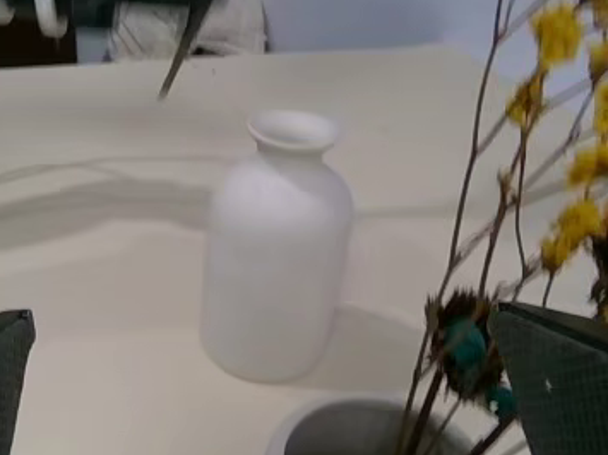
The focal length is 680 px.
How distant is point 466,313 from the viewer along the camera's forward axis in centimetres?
17.1

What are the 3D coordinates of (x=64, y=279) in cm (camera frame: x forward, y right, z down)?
(42.7, -15.8, 3.4)

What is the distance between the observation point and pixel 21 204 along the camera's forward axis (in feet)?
1.619

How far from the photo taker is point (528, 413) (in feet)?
0.320

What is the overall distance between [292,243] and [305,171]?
0.036 metres

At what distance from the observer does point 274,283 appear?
0.344m

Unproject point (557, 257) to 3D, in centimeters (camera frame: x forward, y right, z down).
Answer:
(13.6, 4.8, 0.6)

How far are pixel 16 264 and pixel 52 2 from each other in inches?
6.73

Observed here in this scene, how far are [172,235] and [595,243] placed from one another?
0.377 meters

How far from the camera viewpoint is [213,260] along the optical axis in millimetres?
363

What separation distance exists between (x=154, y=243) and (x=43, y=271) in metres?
0.081

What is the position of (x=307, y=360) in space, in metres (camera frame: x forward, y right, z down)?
(0.376, 0.001, 0.074)

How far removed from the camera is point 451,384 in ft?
0.560

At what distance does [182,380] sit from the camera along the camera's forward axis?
36.8 centimetres

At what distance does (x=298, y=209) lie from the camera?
0.333 metres

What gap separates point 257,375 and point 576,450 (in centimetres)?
29.8

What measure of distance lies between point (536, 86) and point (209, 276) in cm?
23.6

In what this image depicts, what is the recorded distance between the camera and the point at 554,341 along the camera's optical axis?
9.1 cm
